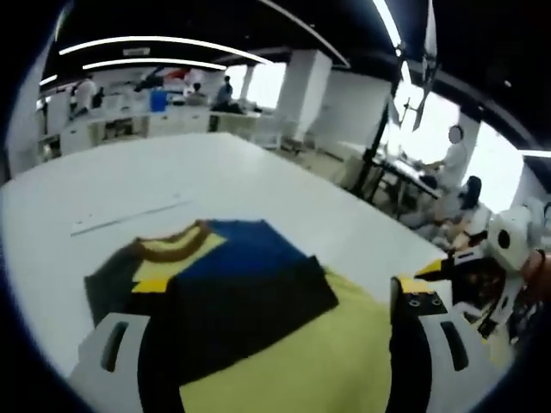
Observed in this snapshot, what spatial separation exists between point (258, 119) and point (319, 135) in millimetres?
2741

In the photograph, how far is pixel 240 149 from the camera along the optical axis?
726 millimetres

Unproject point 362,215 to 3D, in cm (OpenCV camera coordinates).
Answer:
(21.4, 3.6, 46.0)

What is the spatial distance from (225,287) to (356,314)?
0.176 m

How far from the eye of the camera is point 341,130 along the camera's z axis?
13.781ft

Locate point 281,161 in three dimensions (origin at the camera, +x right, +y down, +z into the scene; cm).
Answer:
(-0.6, -15.9, 70.4)

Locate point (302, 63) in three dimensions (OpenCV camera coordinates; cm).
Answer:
(47.3, -328.2, 340.4)

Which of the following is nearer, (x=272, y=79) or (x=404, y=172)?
(x=404, y=172)

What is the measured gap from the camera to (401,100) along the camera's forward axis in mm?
2933

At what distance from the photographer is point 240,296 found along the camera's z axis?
191mm

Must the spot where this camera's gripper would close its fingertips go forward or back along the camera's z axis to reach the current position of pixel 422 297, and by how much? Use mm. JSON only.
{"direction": "back", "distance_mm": 62}

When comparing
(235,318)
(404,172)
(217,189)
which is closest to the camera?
(235,318)

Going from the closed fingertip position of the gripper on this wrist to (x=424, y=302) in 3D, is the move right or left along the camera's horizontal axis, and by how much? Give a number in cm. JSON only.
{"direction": "right", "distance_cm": 7.0}

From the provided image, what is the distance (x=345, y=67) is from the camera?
12.022ft

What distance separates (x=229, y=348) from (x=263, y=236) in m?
0.186

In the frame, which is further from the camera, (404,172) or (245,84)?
(245,84)

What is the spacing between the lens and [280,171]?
1.952 feet

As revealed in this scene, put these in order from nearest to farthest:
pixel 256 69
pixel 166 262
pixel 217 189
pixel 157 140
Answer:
1. pixel 166 262
2. pixel 217 189
3. pixel 157 140
4. pixel 256 69

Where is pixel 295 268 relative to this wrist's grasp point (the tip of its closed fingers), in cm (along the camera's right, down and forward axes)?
(2.1, 4.4, 12.2)

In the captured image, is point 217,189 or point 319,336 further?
point 217,189

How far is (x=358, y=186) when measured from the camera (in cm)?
78.5

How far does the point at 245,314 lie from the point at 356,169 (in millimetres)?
1990

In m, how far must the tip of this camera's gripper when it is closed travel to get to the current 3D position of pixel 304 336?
0.110

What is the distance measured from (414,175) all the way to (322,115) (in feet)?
14.686

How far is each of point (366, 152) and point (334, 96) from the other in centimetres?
431.4

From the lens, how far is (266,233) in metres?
0.302

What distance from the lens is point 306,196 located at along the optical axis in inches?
18.90
